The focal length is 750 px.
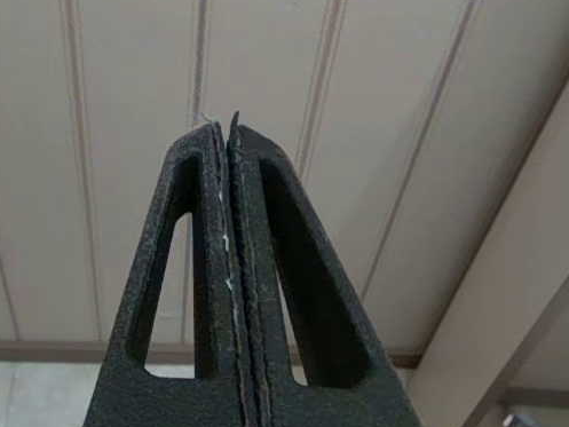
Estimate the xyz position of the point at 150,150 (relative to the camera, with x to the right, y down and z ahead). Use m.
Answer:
(-0.148, -0.069, 0.816)

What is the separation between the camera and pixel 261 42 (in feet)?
2.353

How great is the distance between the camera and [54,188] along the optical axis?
846 millimetres

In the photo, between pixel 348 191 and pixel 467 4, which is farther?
pixel 348 191

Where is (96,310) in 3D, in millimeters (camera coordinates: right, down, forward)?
(-266, 138, 1043)

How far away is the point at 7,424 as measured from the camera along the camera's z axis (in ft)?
3.421

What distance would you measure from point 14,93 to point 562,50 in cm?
53.5

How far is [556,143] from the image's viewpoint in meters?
0.777

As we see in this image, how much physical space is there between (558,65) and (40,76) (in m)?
0.505

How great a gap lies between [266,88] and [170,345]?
19.75 inches

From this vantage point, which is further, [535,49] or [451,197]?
[451,197]

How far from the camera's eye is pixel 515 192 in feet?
2.872

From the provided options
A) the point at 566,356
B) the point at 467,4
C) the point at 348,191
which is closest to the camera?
the point at 467,4

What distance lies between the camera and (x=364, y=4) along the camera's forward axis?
0.697m

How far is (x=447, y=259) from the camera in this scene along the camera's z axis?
1.009 metres

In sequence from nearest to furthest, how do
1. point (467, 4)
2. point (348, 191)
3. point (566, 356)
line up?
point (467, 4) → point (348, 191) → point (566, 356)

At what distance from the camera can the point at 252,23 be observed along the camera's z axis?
70.0cm

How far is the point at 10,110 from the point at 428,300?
62.3 centimetres

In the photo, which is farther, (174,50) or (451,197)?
(451,197)

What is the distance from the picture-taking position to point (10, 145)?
0.788 m

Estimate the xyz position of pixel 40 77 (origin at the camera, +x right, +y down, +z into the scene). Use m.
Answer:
(-0.243, -0.136, 0.720)

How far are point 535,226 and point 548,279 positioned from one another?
0.222 feet

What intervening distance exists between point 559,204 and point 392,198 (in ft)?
0.655
